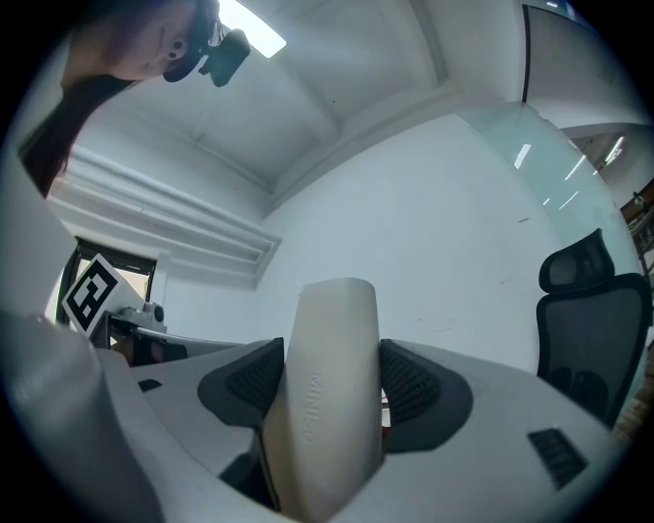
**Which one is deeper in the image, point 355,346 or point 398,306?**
point 398,306

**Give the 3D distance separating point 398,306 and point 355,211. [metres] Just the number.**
0.83

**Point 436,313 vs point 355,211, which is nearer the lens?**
point 436,313

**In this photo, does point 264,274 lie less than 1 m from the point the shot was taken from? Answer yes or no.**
No

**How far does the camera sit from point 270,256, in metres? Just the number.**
1.85

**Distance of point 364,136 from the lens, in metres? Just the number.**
1.77

